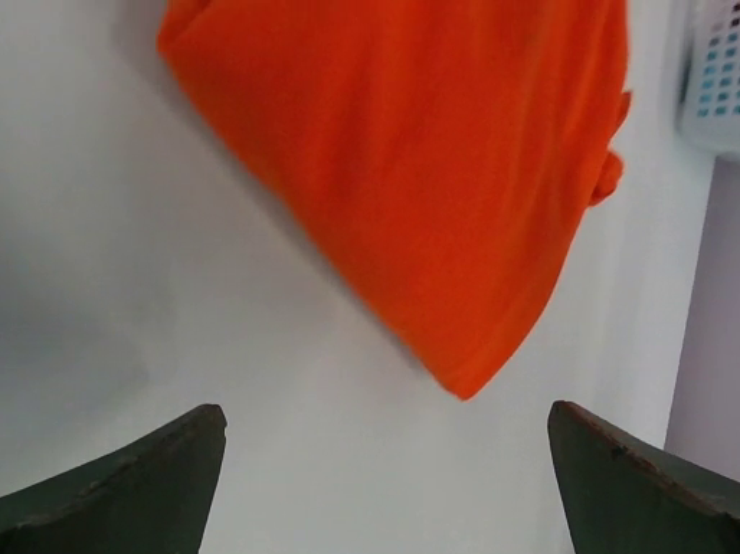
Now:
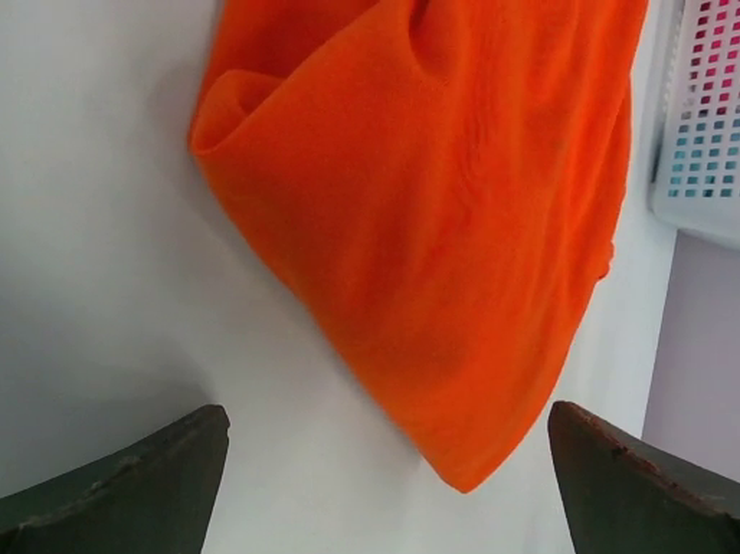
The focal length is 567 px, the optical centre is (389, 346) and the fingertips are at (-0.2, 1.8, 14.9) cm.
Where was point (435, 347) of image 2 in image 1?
[409, 243]
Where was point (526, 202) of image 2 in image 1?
[494, 98]
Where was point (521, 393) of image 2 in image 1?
[511, 295]
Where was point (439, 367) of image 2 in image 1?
[417, 265]
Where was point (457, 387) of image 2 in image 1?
[440, 285]
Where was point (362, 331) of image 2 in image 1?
[333, 225]
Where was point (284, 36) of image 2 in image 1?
out of view
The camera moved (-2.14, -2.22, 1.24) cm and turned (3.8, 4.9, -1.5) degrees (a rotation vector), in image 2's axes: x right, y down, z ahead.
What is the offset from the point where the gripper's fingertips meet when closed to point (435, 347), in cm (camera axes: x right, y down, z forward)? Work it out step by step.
Same point in image 1: (409, 243)
Lens distortion: small
With the camera's turn undone = (409, 243) rotated by (-3.8, -4.9, 1.5) degrees = (363, 281)
Shift in x = 363 - 435 = -72 px
Pixels from centre = 363 - 389 = -26 px
Depth = (focal length * move right - pixels from centre * move ahead) / shift = (567 * (-2.14) - (-26) * 1.24) / (-72) = (-1213.38 - (-32.24)) / (-72) = -1181.14 / (-72) = 16.4 cm
Right of the camera = (x - centre x) * depth / focal length = (435 - 389) * 16.4 / 567 = 1.3 cm
Down from the camera = (y - centre y) * depth / focal length = (347 - 346) * 16.4 / 567 = 0.0 cm
Offset = (right, down, depth) - fingertips = (1.3, 0.0, 16.4) - (-0.2, 1.8, 14.9) = (1.5, -1.8, 1.5) cm
Is that point where the fingertips would close? no
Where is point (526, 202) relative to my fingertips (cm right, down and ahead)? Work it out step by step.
Same point in image 1: (494, 98)
Lens distortion: small
With the camera's turn undone = (494, 98) rotated by (-3.8, -4.9, 1.5) degrees = (448, 146)
Shift in x = 448 - 526 = -78 px
Pixels from centre = 448 - 389 = 59 px
Depth = (focal length * move right - pixels from centre * move ahead) / shift = (567 * (-2.14) - 59 * 1.24) / (-78) = (-1213.38 - 73.16) / (-78) = -1286.54 / (-78) = 16.5 cm
Right of the camera = (x - centre x) * depth / focal length = (526 - 389) * 16.5 / 567 = 4.0 cm
Down from the camera = (y - centre y) * depth / focal length = (202 - 346) * 16.5 / 567 = -4.2 cm
Offset = (right, down, depth) - fingertips = (4.0, -4.2, 16.5) - (-0.2, 1.8, 14.9) = (4.2, -6.0, 1.6) cm
Is that point where the fingertips would close? no
